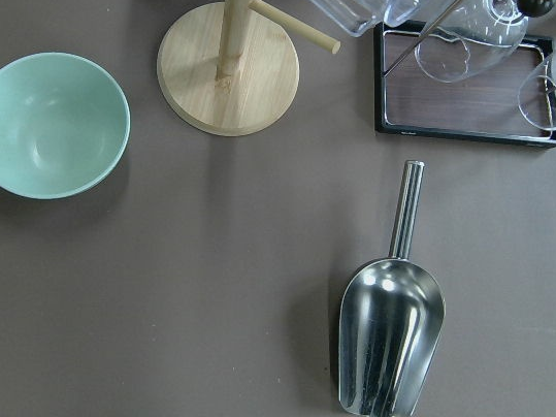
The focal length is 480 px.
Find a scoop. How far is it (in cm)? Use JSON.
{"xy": [391, 325], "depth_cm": 43.8}
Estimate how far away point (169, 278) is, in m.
0.45
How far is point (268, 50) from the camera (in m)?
0.51
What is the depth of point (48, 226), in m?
0.45
